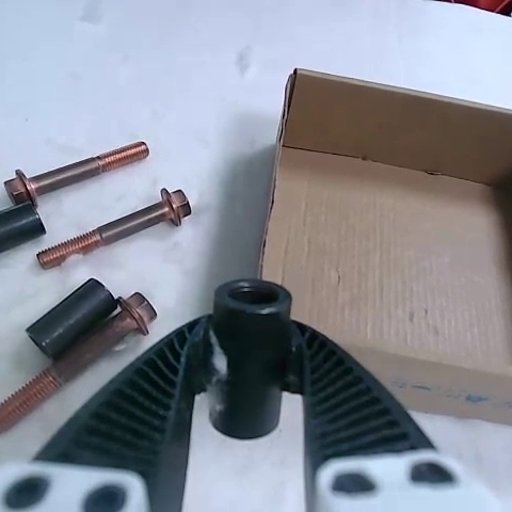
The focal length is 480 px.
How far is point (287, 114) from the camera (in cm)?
25.3
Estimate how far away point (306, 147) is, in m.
0.273
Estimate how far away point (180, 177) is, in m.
0.259
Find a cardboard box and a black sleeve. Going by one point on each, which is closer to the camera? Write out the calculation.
Cardboard box: pixel (421, 111), depth ≈ 24.5 cm
Black sleeve: pixel (251, 362), depth ≈ 11.7 cm
Comparison: 11.7 < 24.5
Answer: black sleeve
